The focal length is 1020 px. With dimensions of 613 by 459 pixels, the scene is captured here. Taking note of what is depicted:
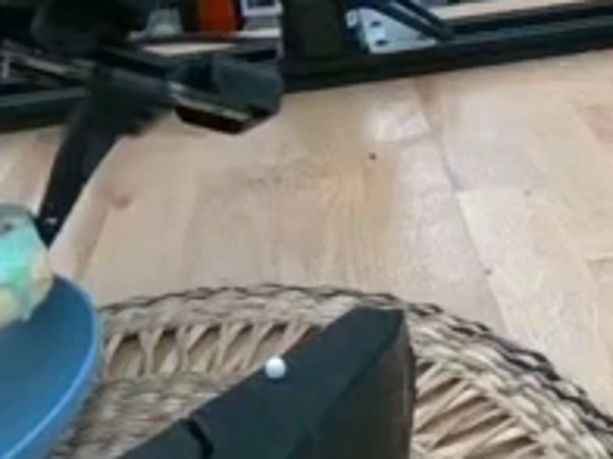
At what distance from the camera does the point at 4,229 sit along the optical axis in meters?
0.414

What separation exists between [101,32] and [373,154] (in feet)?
0.762

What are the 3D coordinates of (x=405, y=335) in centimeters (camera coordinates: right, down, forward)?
(1.0, 1.0, 9.7)

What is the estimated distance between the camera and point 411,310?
0.437m

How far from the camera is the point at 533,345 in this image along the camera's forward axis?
40.5 cm

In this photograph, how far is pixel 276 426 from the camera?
0.076m

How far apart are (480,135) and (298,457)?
0.558m

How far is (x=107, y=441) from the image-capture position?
1.305 feet

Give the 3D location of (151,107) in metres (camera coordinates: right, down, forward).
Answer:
(-0.058, -0.049, 0.428)

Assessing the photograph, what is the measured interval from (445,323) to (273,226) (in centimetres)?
14.9

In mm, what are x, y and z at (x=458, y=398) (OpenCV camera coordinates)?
(57, 63, 378)

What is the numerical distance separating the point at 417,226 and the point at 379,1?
0.972 feet

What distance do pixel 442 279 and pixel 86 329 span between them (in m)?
0.152

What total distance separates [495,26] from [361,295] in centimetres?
36.6

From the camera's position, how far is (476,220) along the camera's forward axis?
1.691ft

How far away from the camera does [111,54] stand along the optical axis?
0.423 metres

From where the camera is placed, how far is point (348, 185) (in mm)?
578

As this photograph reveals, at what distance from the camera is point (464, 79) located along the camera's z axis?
70.9cm
